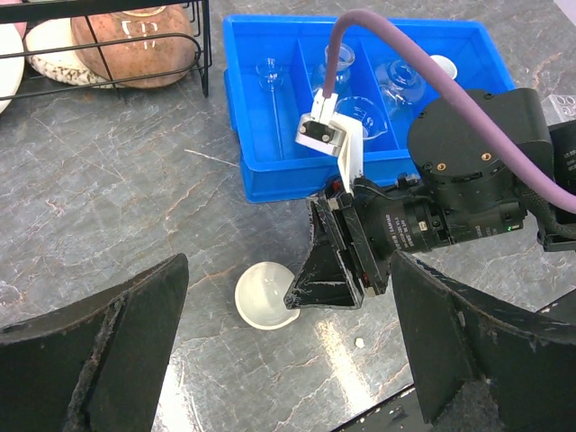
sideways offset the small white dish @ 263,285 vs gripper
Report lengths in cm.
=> 2.8 cm left
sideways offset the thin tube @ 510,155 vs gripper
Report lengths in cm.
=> 9.3 cm right
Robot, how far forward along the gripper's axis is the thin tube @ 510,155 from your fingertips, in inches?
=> 1.3 in
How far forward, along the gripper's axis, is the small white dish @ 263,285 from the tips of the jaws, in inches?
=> 3.6 in
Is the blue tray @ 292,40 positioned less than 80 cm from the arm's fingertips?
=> yes
